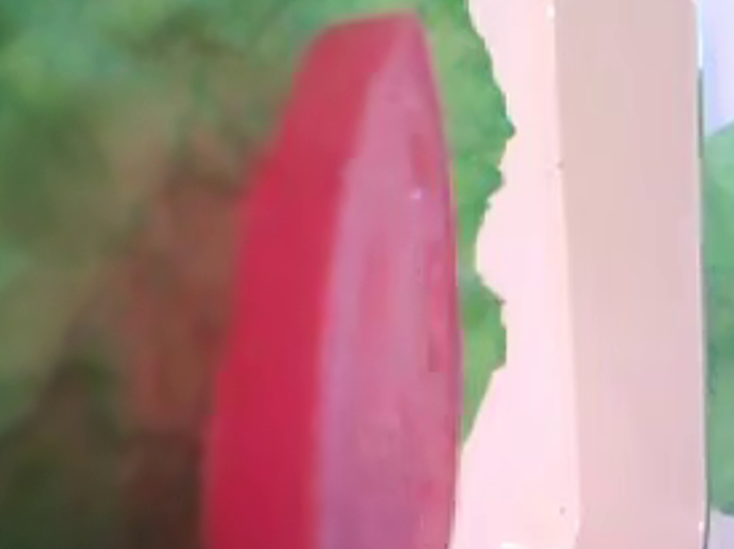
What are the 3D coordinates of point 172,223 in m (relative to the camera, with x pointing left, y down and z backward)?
(0.020, -0.005, -0.136)

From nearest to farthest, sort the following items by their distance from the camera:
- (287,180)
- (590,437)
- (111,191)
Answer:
(287,180) → (111,191) → (590,437)

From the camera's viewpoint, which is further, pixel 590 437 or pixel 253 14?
pixel 590 437

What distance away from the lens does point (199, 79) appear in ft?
0.450

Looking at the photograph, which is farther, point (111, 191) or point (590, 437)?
point (590, 437)

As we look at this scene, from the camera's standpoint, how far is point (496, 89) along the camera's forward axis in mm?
175

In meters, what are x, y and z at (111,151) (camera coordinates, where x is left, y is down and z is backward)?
(0.024, -0.012, -0.129)

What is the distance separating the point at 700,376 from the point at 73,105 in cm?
15.4

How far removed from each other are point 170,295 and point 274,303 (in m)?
0.047

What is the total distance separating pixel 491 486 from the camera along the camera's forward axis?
23.5cm

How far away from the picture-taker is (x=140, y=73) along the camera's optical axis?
0.131m

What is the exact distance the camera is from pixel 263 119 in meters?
0.145

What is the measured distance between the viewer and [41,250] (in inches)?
4.86

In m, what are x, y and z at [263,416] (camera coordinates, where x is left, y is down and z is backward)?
(0.007, 0.009, -0.088)

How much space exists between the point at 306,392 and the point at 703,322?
168 millimetres

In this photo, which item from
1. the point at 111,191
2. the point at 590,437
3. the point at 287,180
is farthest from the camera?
the point at 590,437

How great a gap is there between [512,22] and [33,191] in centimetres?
11.9

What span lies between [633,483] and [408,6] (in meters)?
0.129

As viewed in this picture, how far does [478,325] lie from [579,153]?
0.068 m

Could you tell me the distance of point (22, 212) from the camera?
0.398ft

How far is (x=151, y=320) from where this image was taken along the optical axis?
5.28 inches

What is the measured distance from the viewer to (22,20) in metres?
0.119
